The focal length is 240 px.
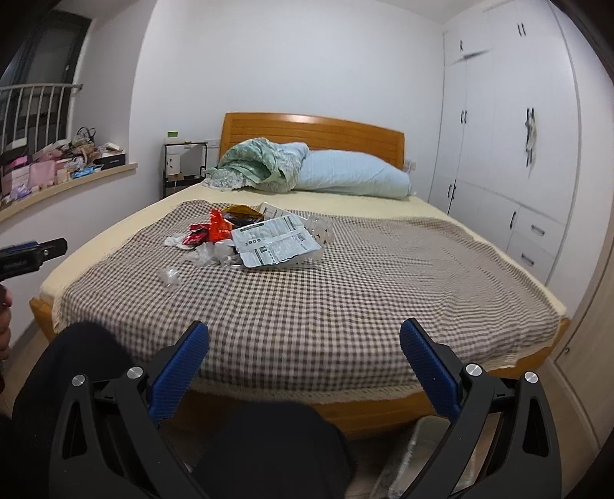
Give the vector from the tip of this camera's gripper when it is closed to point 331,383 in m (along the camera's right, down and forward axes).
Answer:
(0.041, 0.166, 0.205)

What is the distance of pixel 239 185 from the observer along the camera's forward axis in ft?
4.229

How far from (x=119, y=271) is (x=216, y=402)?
0.361 metres

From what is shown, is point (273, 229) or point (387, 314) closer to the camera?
point (387, 314)

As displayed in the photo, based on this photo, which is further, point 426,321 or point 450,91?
point 450,91

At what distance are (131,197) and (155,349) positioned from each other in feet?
5.510

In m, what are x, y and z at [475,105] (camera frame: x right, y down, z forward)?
(1.497, -1.316, 1.347)

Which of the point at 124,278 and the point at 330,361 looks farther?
the point at 124,278

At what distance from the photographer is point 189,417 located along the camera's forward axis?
0.379 m

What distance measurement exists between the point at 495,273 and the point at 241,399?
856 millimetres

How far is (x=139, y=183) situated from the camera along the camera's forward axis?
4.936 feet

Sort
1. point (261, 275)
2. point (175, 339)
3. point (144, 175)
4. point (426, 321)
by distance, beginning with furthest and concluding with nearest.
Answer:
point (144, 175)
point (261, 275)
point (426, 321)
point (175, 339)

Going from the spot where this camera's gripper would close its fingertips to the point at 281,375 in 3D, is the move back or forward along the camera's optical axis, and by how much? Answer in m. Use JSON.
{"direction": "forward", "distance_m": 0.194}

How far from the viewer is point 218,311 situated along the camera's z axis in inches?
14.92

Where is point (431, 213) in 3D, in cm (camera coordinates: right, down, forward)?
(79.0, -26.1, 130.8)

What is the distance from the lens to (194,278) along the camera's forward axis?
1.477ft

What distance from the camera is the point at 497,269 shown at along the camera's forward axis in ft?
2.183

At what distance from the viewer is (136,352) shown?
1.006ft

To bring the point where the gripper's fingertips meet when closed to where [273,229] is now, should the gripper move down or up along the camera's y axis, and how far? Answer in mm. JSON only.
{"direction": "up", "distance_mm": 98}

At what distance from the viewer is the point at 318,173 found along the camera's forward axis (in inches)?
58.11

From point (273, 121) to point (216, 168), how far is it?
86.2 cm

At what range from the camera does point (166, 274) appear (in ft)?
1.415

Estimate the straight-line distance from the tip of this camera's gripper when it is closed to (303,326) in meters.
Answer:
0.260

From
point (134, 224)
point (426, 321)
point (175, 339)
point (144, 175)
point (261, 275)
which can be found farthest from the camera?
point (144, 175)

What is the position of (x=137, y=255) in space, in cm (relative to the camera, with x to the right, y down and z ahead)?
(-43.9, -0.1, 50.6)

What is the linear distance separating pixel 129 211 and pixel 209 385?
1.716m

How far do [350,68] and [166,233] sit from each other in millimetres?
2230
